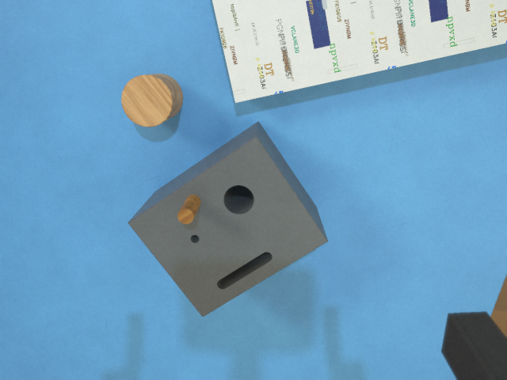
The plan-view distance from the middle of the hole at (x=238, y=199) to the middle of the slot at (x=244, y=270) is 0.043 m.
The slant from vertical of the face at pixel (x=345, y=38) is 90°.
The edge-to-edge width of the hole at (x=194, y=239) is 0.005 m.
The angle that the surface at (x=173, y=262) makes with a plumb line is 90°.
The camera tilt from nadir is 16°.
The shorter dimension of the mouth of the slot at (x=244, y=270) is 0.006 m.
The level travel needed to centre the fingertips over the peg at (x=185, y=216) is 0.033 m.
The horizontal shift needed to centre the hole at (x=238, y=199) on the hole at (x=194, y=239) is 0.034 m.
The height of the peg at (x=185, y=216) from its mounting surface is 0.025 m.
